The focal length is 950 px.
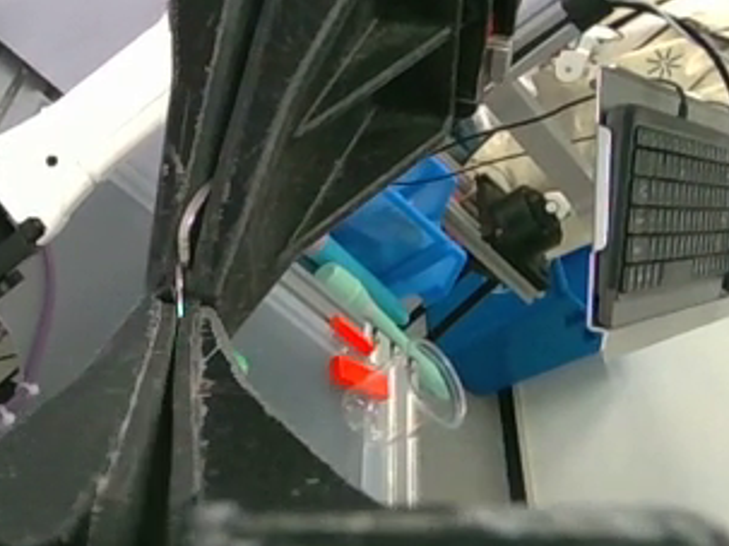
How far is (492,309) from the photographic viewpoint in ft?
8.902

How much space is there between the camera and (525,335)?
2799 mm

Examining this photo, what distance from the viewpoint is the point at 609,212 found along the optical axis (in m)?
0.622

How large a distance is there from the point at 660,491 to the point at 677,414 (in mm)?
218

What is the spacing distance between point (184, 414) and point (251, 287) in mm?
64

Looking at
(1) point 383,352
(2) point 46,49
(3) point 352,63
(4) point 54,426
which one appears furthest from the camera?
(1) point 383,352

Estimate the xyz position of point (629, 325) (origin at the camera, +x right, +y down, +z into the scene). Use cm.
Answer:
(17.3, 3.4, 66.9)

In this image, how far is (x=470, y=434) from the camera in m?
2.815

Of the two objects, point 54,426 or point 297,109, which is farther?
point 297,109

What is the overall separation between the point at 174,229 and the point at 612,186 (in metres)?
0.506

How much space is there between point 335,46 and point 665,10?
58.3 cm

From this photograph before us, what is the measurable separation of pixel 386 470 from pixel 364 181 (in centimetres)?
77.0

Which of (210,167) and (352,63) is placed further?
(352,63)

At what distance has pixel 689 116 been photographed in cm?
74.8

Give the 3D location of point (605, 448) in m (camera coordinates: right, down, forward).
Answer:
(0.631, 0.466, 2.700)

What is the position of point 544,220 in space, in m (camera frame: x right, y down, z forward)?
(0.266, -0.082, 1.485)

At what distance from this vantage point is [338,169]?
184 millimetres

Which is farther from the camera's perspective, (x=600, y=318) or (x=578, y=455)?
(x=578, y=455)

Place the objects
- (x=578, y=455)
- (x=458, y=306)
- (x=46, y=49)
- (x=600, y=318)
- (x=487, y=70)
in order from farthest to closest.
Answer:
(x=578, y=455) → (x=458, y=306) → (x=46, y=49) → (x=600, y=318) → (x=487, y=70)

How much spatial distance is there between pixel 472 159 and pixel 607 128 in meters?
0.915

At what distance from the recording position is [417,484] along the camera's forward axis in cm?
95.2

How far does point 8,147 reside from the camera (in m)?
0.490

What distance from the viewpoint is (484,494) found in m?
2.707
